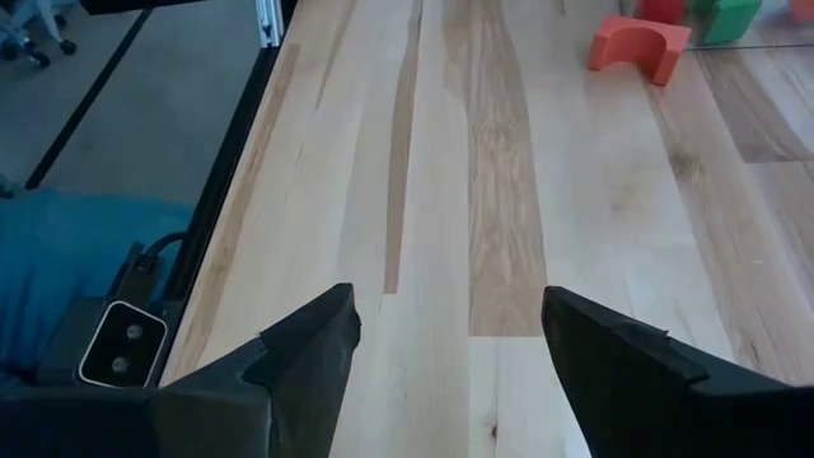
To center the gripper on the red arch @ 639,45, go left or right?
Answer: right
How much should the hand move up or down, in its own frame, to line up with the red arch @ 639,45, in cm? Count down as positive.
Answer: -7.8
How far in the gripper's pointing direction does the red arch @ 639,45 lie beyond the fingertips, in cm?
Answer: 24.8
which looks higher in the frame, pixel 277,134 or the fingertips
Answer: pixel 277,134
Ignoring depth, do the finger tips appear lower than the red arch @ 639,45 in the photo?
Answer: yes
